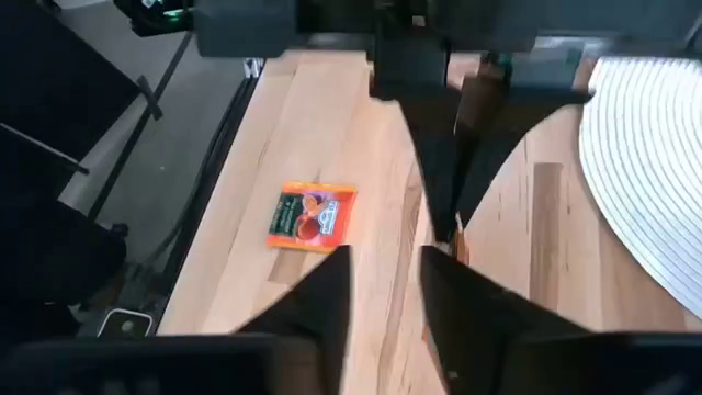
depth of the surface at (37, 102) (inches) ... 65.5
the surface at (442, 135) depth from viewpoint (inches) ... 5.2
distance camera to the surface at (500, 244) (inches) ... 10.7
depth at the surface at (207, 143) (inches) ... 66.6
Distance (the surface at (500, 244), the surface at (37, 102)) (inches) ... 86.2
